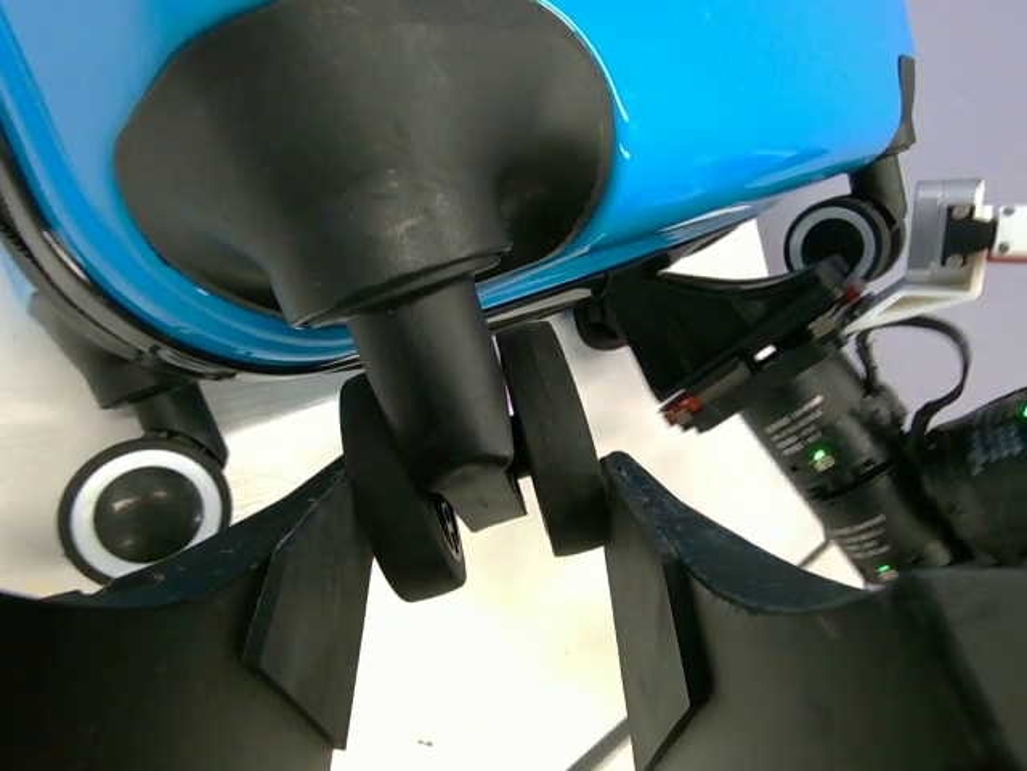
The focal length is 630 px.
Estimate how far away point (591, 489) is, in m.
0.12
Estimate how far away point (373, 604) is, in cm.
31.9
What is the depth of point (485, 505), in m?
0.13
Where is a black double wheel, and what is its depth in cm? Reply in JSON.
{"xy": [549, 442], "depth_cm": 12.3}
